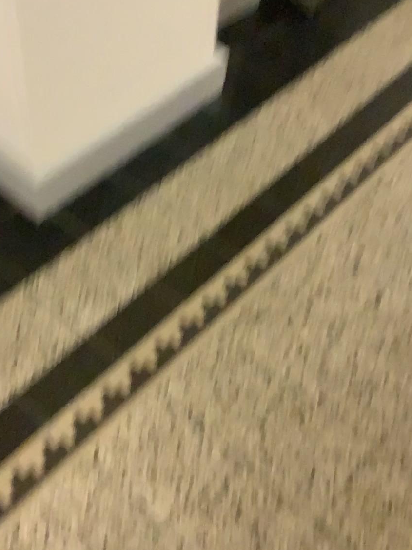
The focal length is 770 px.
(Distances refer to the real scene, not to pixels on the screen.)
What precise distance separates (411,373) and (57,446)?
29.6 inches

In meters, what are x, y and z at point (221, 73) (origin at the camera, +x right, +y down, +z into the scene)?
(0.04, -0.56, 2.13)

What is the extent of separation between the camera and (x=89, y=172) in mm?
1900

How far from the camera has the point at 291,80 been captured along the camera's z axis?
2120 mm

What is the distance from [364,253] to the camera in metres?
1.88

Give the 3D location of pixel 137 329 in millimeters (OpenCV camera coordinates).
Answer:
(-156, 125, 1764)

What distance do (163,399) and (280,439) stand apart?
0.83 feet

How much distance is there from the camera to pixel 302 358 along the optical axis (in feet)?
5.53

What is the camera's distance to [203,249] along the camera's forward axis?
75.8 inches

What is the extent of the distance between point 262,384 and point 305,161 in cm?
66

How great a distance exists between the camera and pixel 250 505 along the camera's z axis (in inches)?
57.3

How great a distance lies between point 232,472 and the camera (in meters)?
1.50

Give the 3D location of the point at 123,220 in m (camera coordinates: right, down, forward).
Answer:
(-0.21, -0.14, 1.93)

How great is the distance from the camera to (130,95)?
6.26 ft

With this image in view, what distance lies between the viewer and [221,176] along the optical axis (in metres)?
2.13
